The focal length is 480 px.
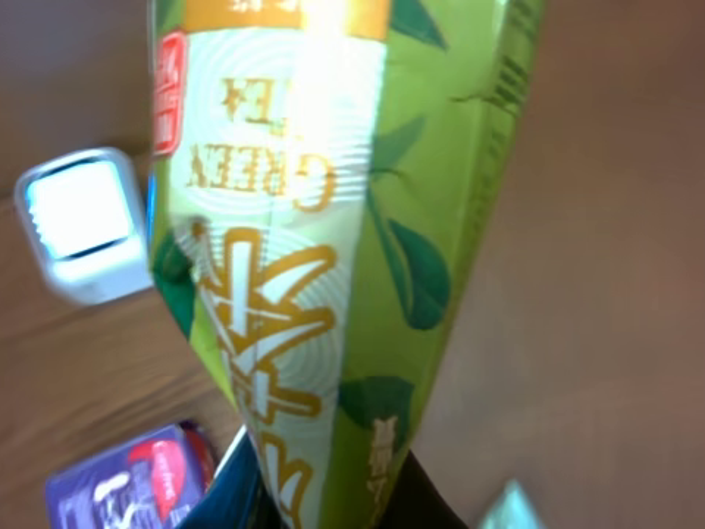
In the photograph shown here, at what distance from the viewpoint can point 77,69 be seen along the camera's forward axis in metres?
0.413

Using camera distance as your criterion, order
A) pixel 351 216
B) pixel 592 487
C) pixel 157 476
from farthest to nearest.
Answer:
pixel 592 487, pixel 157 476, pixel 351 216

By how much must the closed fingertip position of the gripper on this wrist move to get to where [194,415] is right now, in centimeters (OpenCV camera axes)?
(-13.7, 10.2, 32.8)

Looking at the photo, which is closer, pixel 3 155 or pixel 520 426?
pixel 520 426

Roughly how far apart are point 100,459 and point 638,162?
0.548 m

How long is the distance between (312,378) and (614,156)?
0.504 meters

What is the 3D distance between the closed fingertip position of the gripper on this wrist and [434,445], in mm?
337

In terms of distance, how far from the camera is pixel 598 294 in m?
0.434

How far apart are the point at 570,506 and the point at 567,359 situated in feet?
0.376

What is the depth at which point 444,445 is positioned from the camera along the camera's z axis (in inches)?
15.81

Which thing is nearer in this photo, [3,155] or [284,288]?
[284,288]

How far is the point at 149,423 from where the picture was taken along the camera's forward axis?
0.423 metres

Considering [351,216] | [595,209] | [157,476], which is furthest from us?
[595,209]

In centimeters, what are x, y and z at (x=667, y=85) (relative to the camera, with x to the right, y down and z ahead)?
(31.8, -18.1, 49.8)

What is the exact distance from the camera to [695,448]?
0.390 meters

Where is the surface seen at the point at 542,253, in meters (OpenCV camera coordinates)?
(0.175, -0.010, 0.450)

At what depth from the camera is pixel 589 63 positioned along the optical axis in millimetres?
514

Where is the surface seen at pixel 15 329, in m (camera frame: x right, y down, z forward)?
(-0.343, 0.067, 0.461)

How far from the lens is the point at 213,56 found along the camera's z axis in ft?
0.197

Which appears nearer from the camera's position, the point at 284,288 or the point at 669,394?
the point at 284,288

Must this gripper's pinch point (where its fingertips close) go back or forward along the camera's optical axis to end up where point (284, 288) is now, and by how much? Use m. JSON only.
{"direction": "back", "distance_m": 0.035}

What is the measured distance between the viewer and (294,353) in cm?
6.1

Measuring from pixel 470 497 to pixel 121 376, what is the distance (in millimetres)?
328

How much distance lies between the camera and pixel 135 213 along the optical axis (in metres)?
0.425

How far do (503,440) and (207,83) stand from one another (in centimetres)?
40.5

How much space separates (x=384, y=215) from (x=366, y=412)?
0.087ft

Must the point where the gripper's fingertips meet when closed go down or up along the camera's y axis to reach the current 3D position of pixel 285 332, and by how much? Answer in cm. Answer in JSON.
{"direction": "up", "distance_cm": 2.6}
